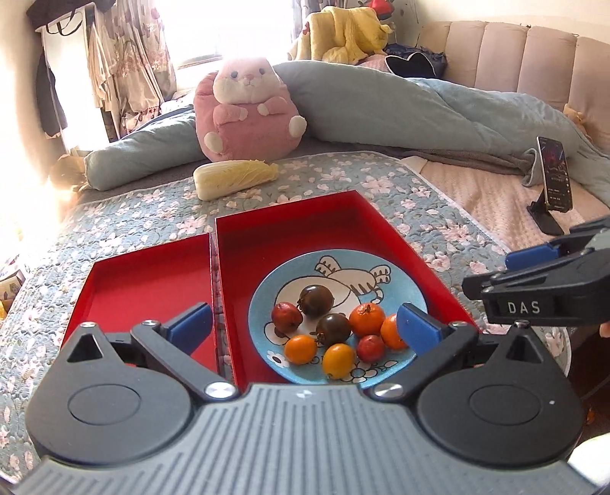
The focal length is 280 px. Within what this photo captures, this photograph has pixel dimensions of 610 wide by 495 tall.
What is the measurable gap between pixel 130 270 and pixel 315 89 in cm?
72.4

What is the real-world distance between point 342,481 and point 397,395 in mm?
26

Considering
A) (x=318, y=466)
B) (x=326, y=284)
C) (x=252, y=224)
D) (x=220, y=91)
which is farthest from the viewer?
(x=220, y=91)

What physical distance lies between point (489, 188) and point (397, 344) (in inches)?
21.07

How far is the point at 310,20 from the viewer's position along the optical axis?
55.43 inches

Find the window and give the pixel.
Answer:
(201, 34)

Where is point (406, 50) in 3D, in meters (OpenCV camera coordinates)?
(0.654, -1.224, 1.462)

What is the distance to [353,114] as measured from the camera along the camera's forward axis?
0.78 m

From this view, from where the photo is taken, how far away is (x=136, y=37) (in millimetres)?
1517

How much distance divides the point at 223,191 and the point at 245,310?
346 millimetres

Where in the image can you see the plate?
(415, 293)

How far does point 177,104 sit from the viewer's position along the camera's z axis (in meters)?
1.87

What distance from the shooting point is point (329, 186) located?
2.012 ft

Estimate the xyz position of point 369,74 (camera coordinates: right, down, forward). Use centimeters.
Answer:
(19.6, -51.1, 76.2)

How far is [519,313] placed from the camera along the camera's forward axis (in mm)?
109

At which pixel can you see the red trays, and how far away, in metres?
(266,243), 0.455 metres

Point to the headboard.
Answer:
(534, 57)

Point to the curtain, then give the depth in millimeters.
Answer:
[126,57], 1602 millimeters

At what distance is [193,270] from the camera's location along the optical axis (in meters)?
0.42

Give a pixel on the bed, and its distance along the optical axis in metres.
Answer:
(95, 232), 0.552 metres

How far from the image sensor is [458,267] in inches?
14.74

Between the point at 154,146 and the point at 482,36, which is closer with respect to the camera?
the point at 154,146
